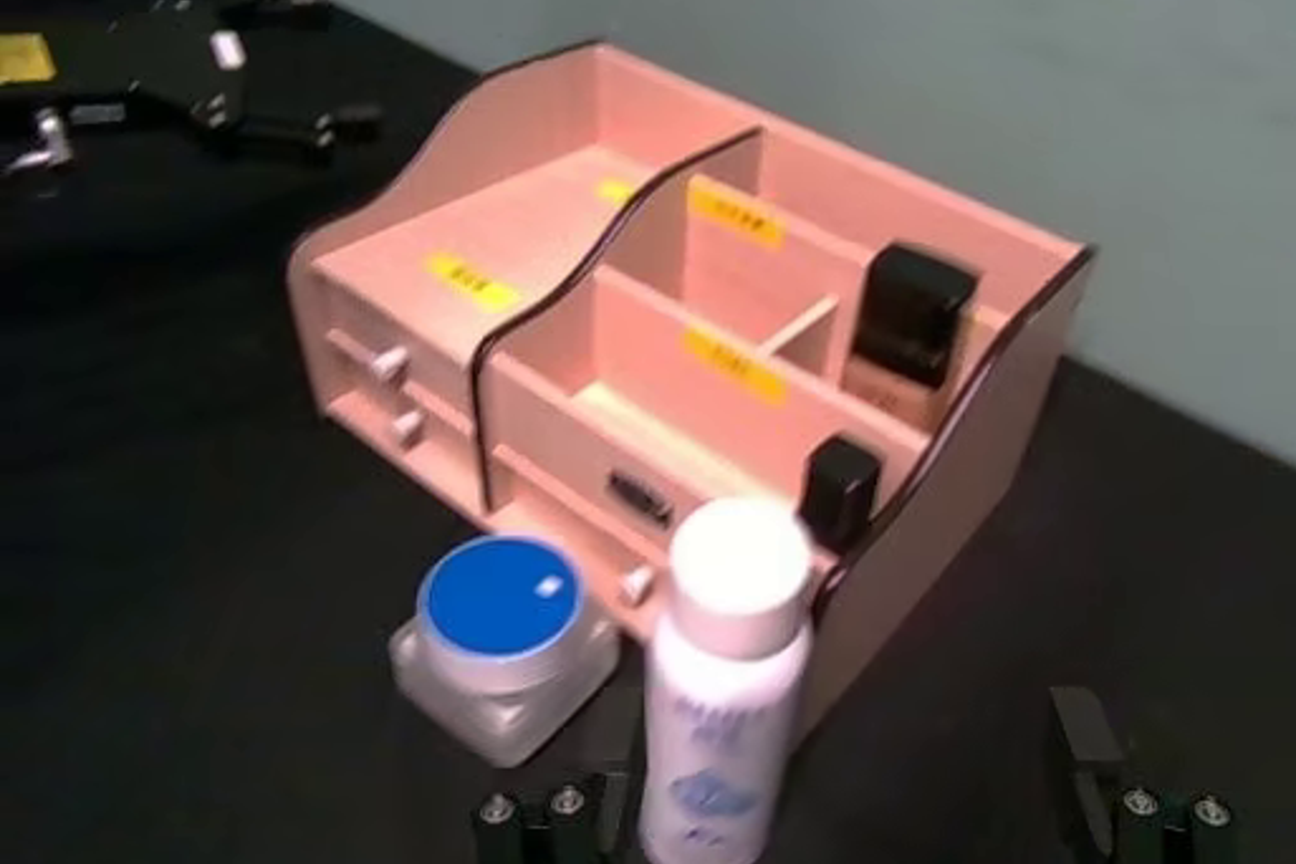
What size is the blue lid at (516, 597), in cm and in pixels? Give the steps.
Real size ≈ 5.2 cm
Edges: (420, 597), (579, 597)
Apparent size = 579 − 420 = 159 px
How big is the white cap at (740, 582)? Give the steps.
Real size ≈ 4.0 cm
Edges: (740, 498), (740, 658)
Apparent size = 658 − 498 = 160 px
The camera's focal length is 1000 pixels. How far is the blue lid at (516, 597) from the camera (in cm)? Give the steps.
Distance = focal length × real size / apparent size = 1000 × 5.2 / 159 = 32.7 cm
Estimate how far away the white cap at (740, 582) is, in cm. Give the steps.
Distance = focal length × real size / apparent size = 1000 × 4.0 / 160 = 25.0 cm
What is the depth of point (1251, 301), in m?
0.522
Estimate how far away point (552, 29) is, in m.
0.722
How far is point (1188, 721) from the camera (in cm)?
39.7
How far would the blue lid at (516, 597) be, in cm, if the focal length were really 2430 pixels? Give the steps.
Distance = focal length × real size / apparent size = 2430 × 5.2 / 159 = 79.5 cm
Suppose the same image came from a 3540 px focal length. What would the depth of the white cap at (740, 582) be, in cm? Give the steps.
Distance = focal length × real size / apparent size = 3540 × 4.0 / 160 = 88.5 cm
